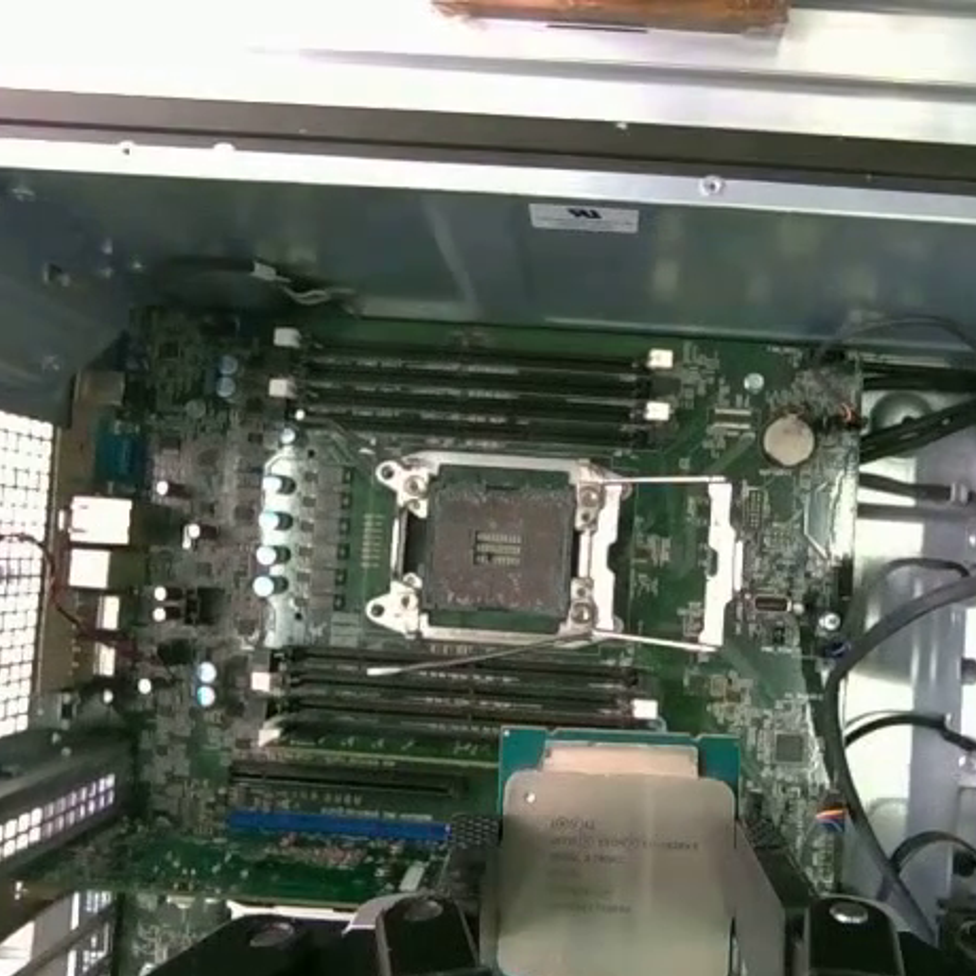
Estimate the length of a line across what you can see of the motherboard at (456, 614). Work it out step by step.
Actual size ≈ 28.9 cm
Edge pixels: (99, 593), (836, 638)
Apparent size = √((836 − 99)² + (638 − 593)²) = 738 px
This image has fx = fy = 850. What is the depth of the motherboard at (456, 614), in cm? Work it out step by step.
Distance from the camera = focal length × actual size ÷ apparent size = 850 × 28.9 ÷ 738 = 33.3 cm
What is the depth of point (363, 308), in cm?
34.2
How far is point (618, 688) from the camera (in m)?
0.33
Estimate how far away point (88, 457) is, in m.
0.33
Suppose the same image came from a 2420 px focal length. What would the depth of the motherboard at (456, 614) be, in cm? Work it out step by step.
Distance from the camera = focal length × actual size ÷ apparent size = 2420 × 28.9 ÷ 738 = 94.8 cm
